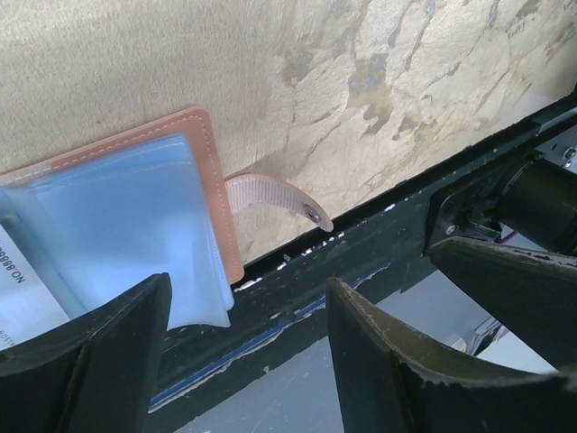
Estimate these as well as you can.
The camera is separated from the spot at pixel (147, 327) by 11.3 centimeters.
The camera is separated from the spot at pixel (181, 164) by 14.3 centimeters.
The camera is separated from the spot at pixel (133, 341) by 10.2 centimeters.
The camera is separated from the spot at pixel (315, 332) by 31.1 centimeters.
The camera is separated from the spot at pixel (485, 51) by 23.9 centimeters.
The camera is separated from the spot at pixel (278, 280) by 24.4 centimeters.
